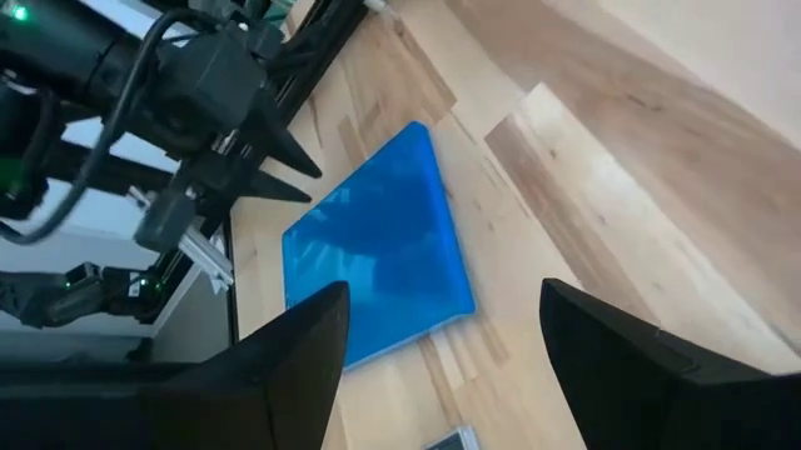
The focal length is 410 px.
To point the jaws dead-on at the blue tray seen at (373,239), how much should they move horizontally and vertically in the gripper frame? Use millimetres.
Move the gripper 34 mm to the left and 49 mm down.

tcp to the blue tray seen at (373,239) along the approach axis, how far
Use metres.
0.156 m along the approach axis.

